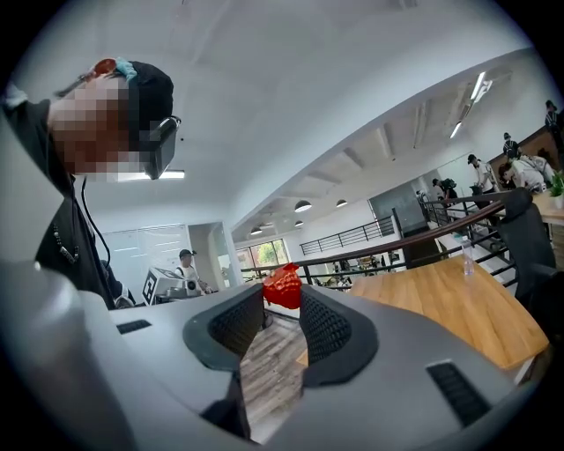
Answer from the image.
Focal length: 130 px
Guess how far point x=347, y=257 is from the lens. (Unit: cm) Roughly is fine. 93 centimeters
Please compute the straight-line distance between the railing at x=397, y=247 and point x=270, y=278. (Unit: cm) Roughly is fine. 92 centimeters
Could you estimate how far the railing at x=397, y=247 is from the camera in cm? Roughly is fine. 67 centimeters
Which one is deeper in the image, the red strawberry at x=283, y=286 or point x=241, y=332? The red strawberry at x=283, y=286
What's the distance to point x=270, y=278 from the camera position in cm? Roughly is fine. 11 centimeters
